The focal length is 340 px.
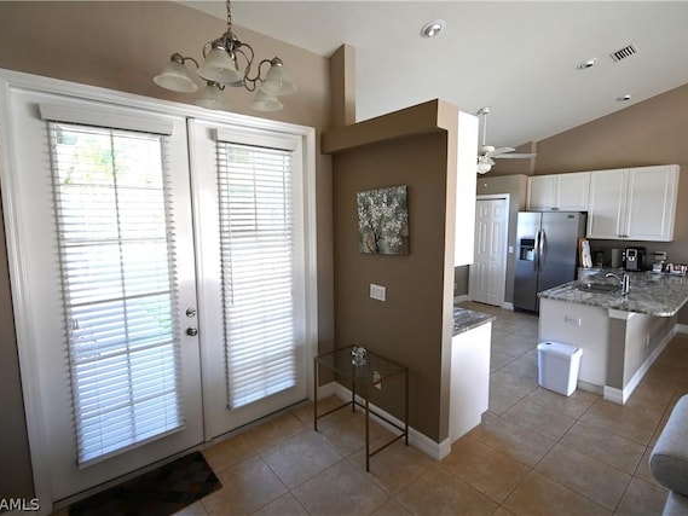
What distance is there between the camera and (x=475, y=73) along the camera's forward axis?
10.6ft

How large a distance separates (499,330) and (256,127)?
416 cm

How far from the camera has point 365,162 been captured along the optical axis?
257cm

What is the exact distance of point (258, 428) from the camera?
263cm

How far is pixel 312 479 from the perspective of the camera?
211cm

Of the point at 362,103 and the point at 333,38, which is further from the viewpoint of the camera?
the point at 362,103

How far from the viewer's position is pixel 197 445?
93.5 inches

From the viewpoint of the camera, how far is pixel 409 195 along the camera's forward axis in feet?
7.47

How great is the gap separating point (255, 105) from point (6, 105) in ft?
3.79

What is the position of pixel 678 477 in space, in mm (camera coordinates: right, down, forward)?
(1394, 916, 1422)

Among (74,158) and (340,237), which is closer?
(74,158)

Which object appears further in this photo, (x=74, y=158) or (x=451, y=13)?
(x=451, y=13)

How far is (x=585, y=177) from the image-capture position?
5.04 m

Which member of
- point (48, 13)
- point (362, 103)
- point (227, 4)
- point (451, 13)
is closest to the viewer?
point (48, 13)

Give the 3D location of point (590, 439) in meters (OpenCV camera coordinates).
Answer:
(1.79, 1.31, 2.47)

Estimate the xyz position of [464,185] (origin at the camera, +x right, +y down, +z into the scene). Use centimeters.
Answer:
(80, -48, 225)

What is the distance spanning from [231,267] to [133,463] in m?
1.37

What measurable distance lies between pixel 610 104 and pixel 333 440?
560 centimetres

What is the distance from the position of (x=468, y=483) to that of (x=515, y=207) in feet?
15.3

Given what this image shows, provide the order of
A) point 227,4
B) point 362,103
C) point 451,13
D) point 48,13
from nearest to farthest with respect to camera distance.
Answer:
point 48,13 → point 227,4 → point 451,13 → point 362,103

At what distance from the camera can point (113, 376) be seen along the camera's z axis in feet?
6.48

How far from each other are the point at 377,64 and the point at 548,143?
4.24 meters

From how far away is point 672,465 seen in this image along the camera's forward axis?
1.44 m
